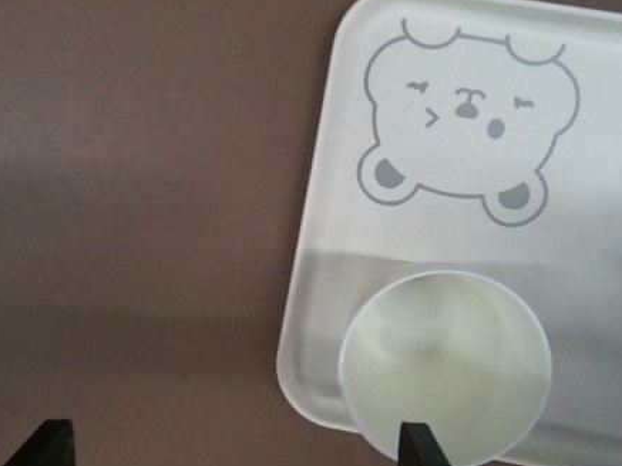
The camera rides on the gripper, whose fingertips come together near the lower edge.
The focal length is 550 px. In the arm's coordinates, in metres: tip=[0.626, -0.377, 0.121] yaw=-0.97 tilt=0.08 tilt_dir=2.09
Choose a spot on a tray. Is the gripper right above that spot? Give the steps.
Tray: at (524, 144)
Where the gripper would land: (272, 340)
Gap right in the image ≈ 0.126 m
Gap up in the image ≈ 0.099 m
Image right, in the arm's axes = (cos(yaw), sin(yaw)) = (cos(-0.97), sin(-0.97)) = (0.565, -0.825)
Image up, in the arm's axes = (-sin(yaw), cos(yaw)) = (0.825, 0.565)
Move = gap right × image right + gap up × image up = 0.126 × (0.565, -0.825) + 0.099 × (0.825, 0.565) = (0.153, -0.048) m
Target = tip + move = (0.626, -0.377) + (0.153, -0.048) = (0.779, -0.425) m
Length of the move = √(0.153² + (-0.048)²) = 0.160 m
Lined up (within 0.02 m)? 0.160 ≥ 0.02, so no
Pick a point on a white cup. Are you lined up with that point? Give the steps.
White cup: at (444, 350)
Where the gripper would land: (272, 340)
Gap right in the image ≈ 0.089 m
Gap up in the image ≈ -0.004 m
Image right, in the arm's axes = (cos(yaw), sin(yaw)) = (cos(-0.97), sin(-0.97)) = (0.565, -0.825)
Image up, in the arm's axes = (-sin(yaw), cos(yaw)) = (0.825, 0.565)
Move = gap right × image right + gap up × image up = 0.089 × (0.565, -0.825) + (-0.004) × (0.825, 0.565) = (0.047, -0.076) m
Target = tip + move = (0.626, -0.377) + (0.047, -0.076) = (0.673, -0.453) m
Length of the move = √(0.047² + (-0.076)²) = 0.089 m
Lined up (within 0.02 m)? 0.089 ≥ 0.02, so no
